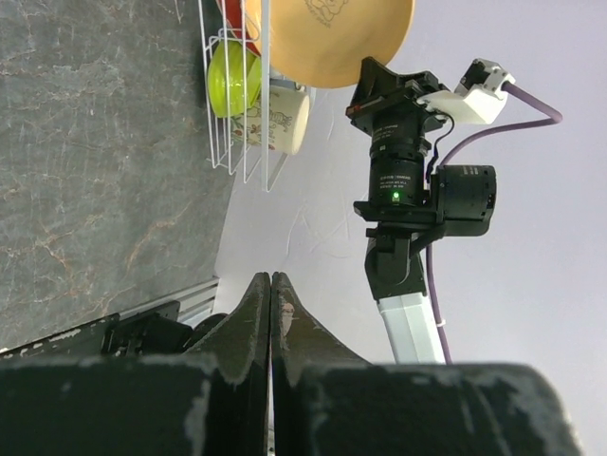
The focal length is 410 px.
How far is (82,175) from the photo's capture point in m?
0.38

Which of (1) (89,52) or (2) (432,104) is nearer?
(1) (89,52)

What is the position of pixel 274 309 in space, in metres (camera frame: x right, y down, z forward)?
(-0.007, 0.020, 0.103)

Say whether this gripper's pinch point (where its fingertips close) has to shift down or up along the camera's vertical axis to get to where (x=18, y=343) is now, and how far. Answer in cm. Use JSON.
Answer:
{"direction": "down", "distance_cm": 8.5}

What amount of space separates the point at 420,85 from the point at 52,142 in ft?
1.14

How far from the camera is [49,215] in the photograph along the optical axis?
0.35 m

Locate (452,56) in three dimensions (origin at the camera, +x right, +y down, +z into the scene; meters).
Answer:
(0.291, -0.336, 0.821)

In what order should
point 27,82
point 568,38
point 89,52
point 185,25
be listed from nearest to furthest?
point 27,82
point 89,52
point 185,25
point 568,38

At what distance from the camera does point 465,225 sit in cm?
42.1

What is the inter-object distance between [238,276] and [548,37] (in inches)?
30.11

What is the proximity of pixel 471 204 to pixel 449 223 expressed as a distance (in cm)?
2.8

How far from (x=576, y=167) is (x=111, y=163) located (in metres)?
0.80

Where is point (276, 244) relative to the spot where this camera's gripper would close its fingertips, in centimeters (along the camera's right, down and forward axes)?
(-4.7, 1.6, 71.9)

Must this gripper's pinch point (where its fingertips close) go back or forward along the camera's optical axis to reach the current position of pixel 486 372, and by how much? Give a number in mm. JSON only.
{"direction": "back", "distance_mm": 116}

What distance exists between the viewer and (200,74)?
57.2cm

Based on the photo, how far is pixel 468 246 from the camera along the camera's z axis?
0.82 m

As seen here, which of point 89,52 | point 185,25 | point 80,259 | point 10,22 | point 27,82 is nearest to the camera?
point 10,22

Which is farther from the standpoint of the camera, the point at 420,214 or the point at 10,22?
the point at 420,214

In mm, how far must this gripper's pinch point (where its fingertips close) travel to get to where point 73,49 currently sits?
310

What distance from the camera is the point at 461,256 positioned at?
825 mm

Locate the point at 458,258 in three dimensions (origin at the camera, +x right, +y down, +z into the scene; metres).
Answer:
(0.303, 0.061, 0.825)

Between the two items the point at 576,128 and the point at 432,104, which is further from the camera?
the point at 576,128

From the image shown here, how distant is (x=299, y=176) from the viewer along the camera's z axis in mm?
859

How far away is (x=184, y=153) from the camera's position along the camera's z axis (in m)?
0.58

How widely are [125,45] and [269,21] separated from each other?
17.9 cm

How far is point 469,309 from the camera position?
824 millimetres

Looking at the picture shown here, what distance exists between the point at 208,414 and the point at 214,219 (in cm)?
76.3
